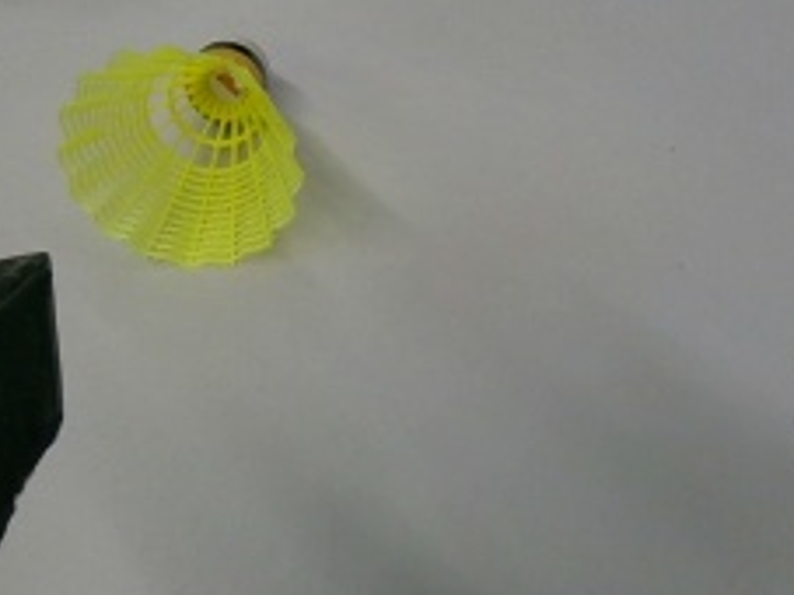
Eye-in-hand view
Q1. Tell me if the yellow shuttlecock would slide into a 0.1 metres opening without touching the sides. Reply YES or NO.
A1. YES

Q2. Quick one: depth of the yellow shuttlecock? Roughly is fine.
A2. about 0.23 metres

